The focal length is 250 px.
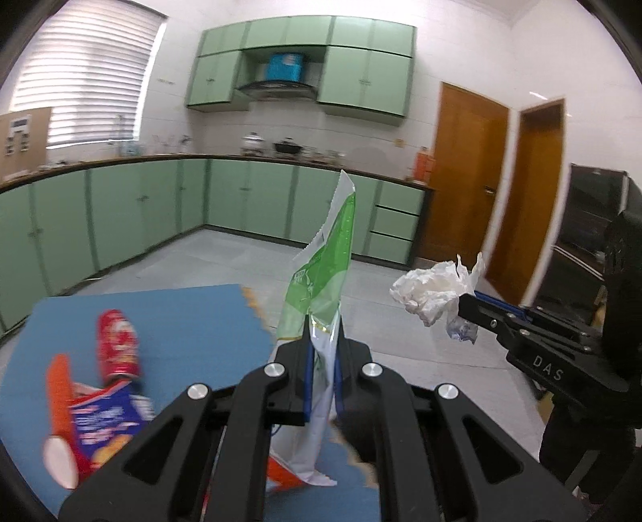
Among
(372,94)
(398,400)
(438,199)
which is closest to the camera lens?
(398,400)

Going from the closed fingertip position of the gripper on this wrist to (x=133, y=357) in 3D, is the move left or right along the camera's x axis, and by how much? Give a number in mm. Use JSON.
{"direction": "left", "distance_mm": 245}

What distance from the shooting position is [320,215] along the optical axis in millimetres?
2136

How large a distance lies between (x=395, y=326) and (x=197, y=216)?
2.068m

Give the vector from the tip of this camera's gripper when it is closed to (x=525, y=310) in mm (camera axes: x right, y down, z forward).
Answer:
(149, 0, 3)

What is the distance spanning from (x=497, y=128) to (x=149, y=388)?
3.283 meters

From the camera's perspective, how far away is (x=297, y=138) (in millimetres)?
2430

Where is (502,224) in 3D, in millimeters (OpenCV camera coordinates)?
(2053, -446, 2261)

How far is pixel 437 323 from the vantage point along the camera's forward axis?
1.440 metres

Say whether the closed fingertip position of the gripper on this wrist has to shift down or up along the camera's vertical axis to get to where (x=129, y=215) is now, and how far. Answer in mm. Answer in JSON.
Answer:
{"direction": "up", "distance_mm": 372}

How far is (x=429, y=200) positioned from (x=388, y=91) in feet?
3.432

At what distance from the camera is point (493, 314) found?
0.124m

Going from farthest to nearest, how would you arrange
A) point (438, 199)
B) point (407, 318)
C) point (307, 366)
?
point (438, 199) → point (407, 318) → point (307, 366)

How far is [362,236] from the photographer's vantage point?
2.129m

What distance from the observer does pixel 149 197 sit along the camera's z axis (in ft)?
4.850

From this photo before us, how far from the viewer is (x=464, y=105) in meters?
1.964

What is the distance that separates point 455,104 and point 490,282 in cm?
201.7

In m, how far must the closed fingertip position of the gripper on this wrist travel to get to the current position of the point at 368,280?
1.800

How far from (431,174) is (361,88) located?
1.167 metres

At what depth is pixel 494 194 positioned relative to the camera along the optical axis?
2.254m

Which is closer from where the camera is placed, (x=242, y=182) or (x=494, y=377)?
(x=494, y=377)

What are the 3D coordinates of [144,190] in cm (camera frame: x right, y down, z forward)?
(-132.3, -54.0, 140.3)

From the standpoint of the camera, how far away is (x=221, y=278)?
154.4 cm

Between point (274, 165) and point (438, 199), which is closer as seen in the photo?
point (274, 165)

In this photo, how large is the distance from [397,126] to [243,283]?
2.101 m

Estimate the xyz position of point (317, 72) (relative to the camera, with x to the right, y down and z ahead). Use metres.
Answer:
(-0.074, -2.089, 2.107)

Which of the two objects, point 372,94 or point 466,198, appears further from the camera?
point 466,198
